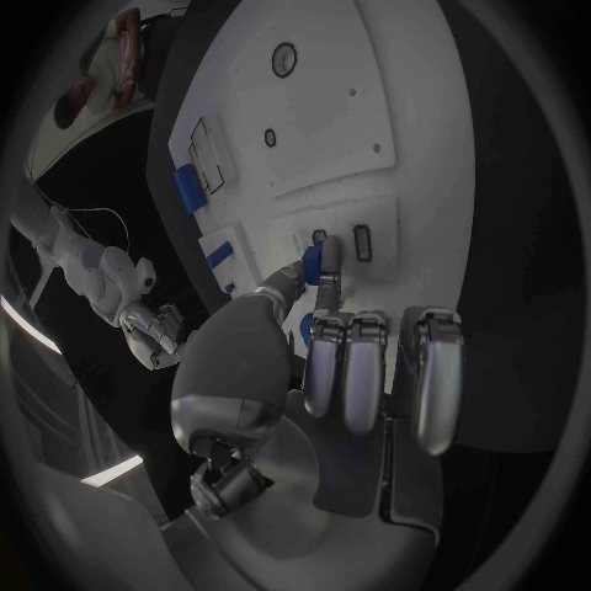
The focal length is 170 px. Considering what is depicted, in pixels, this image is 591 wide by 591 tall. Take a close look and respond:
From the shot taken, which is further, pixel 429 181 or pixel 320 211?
pixel 320 211

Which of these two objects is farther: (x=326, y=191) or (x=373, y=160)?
(x=326, y=191)

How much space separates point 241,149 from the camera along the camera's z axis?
0.132 meters

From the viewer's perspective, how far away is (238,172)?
0.496 ft

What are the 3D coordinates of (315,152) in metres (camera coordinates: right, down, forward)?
(0.011, -0.076, 0.095)

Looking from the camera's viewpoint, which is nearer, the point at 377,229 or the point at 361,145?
the point at 361,145

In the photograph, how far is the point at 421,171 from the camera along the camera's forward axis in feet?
0.230

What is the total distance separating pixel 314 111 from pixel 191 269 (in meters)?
0.488

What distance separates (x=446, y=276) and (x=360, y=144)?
88 mm

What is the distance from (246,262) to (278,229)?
0.075 m

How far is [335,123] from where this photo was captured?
0.257ft

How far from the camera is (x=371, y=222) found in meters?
0.099

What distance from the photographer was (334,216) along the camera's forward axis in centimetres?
11.3

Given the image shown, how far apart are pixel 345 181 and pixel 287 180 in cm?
4.5

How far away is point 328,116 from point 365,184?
0.136ft

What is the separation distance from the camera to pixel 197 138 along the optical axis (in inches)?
5.20

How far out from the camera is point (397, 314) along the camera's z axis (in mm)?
129

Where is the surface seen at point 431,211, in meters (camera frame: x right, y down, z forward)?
(0.080, -0.041, 0.077)

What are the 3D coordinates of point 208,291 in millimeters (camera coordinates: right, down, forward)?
(-249, -13, 430)

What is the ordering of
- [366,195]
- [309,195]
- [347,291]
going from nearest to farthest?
[366,195], [309,195], [347,291]

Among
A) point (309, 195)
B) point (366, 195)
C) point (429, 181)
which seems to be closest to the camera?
point (429, 181)

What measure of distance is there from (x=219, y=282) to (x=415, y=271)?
29.9cm

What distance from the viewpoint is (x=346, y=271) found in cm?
13.1
